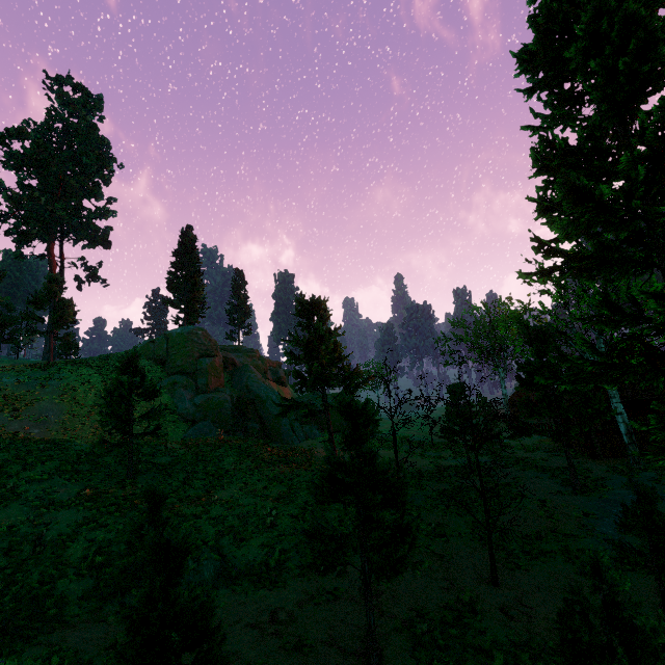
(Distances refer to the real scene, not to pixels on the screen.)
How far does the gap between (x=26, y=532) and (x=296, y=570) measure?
960 centimetres

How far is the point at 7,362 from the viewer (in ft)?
100

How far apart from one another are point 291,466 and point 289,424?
11.7 m

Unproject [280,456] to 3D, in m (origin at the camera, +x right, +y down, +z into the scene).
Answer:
(-3.44, 8.15, 21.83)

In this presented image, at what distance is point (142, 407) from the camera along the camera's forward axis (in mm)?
27297

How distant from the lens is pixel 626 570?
11445 millimetres

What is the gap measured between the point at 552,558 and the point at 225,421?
2389 centimetres

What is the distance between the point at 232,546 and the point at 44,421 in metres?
20.0

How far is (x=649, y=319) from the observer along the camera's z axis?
472 inches

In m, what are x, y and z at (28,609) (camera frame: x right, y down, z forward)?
(-8.36, 7.62, 9.15)

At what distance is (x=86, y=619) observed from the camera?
361 inches

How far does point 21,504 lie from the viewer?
42.2 ft

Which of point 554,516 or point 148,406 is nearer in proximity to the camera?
point 554,516

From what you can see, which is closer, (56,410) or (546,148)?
(546,148)

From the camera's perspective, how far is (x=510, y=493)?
57.0 feet

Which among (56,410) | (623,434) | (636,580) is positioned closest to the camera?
(636,580)

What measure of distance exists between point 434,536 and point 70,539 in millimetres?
14005

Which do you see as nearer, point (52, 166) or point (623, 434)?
point (623, 434)

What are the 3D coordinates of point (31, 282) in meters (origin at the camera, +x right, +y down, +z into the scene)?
(-72.32, -12.12, 79.94)

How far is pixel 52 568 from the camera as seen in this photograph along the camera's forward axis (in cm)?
1044

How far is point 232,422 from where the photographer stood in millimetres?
26844

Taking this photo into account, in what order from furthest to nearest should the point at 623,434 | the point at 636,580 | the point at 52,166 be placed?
the point at 52,166, the point at 623,434, the point at 636,580

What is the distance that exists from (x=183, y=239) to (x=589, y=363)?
145 feet
